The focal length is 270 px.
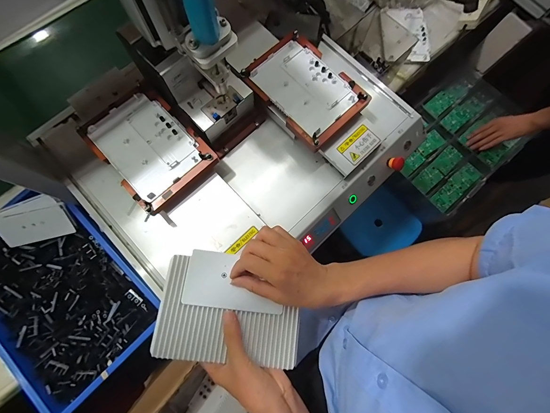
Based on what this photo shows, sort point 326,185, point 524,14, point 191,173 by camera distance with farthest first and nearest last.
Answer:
point 524,14
point 326,185
point 191,173

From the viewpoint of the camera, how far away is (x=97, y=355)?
56.2cm

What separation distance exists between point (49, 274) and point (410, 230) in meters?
1.046

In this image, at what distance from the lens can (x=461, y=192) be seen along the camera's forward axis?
86.1cm

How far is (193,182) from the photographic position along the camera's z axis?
502 mm

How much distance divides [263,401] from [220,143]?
431mm

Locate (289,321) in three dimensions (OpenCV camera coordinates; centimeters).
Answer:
(2.0, 15.6, 36.6)

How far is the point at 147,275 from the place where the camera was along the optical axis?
0.505 metres

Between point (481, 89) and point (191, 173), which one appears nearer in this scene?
point (191, 173)

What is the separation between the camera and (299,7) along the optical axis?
2.025ft

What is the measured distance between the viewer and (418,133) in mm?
592

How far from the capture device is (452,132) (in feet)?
2.973

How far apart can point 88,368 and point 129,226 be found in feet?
1.020

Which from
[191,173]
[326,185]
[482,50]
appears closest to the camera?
[191,173]

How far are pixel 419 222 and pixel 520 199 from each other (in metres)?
0.649

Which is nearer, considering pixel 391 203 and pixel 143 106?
pixel 143 106

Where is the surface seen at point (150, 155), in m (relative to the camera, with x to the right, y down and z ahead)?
(-0.227, -0.093, 0.488)

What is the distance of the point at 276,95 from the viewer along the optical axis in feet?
1.693

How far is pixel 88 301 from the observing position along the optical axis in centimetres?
59.3

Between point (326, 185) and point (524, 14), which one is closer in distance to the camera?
point (326, 185)

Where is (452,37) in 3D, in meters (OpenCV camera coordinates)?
(0.509, -0.486, 0.769)

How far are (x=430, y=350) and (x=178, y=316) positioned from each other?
283 mm

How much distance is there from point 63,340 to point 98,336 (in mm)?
64
